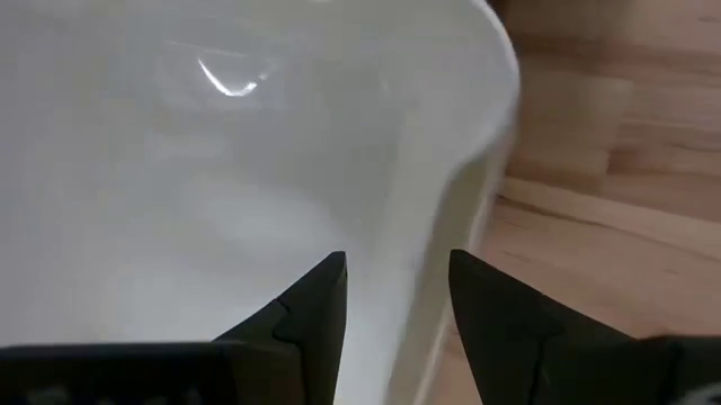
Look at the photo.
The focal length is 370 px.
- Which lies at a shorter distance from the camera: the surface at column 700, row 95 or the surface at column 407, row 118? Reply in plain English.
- Going with the surface at column 700, row 95.
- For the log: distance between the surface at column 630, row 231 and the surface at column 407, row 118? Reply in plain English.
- Straight line: 100 mm.
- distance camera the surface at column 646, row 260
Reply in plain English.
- About 136 mm from the camera.
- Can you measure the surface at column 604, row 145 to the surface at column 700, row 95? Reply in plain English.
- I get 31 mm.
